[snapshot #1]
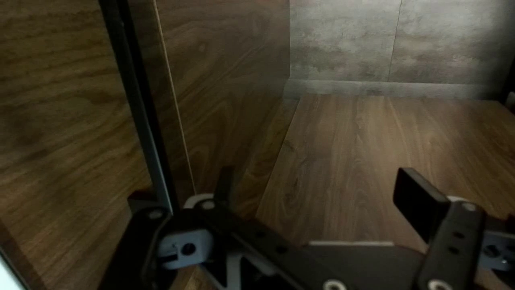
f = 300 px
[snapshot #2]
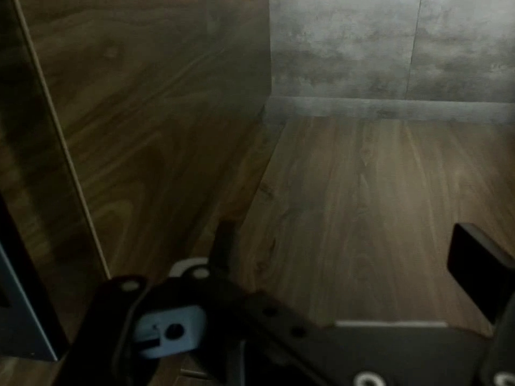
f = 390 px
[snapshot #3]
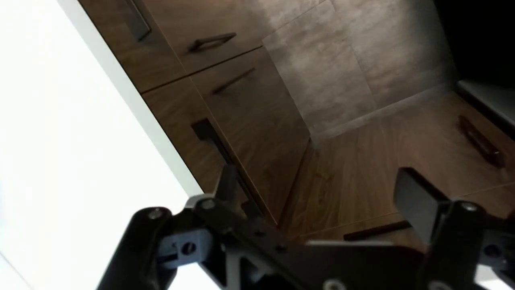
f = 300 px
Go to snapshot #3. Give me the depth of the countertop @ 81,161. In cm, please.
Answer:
Approx. 47.8 cm
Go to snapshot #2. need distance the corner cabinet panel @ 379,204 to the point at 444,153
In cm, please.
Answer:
Approx. 18.9 cm
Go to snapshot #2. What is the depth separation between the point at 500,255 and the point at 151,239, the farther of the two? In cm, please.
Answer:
Approx. 19.9 cm
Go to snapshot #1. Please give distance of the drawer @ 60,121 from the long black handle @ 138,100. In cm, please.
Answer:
Approx. 3.8 cm
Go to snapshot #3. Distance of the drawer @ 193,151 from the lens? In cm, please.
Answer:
Approx. 51.8 cm
